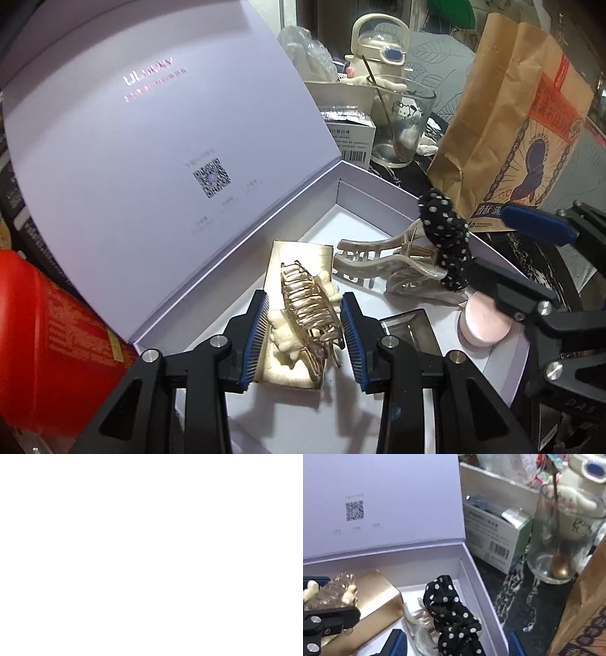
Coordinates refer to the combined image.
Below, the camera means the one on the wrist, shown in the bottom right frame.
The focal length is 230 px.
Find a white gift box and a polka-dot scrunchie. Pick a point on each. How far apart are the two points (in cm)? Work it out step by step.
White gift box: at (486, 603), depth: about 19.1 cm
Polka-dot scrunchie: at (462, 647), depth: about 14.0 cm
Offset in the image plane: about 2.9 cm
Depth offset = 19.1 - 14.0 = 5.1 cm
Distance = sqrt(offset in the image plane^2 + depth offset^2) = sqrt(2.9^2 + 5.1^2) = 5.9 cm
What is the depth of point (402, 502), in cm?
21.8
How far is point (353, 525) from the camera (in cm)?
21.1
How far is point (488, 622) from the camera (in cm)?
18.7
